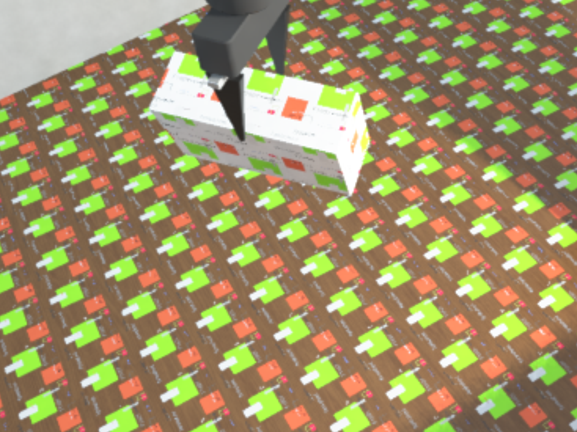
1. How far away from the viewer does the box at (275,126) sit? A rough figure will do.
63 centimeters
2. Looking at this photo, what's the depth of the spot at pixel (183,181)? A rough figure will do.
232 centimeters
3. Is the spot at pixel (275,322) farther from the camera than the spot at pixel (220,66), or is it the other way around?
the spot at pixel (275,322)
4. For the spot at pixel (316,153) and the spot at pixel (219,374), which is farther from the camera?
the spot at pixel (219,374)
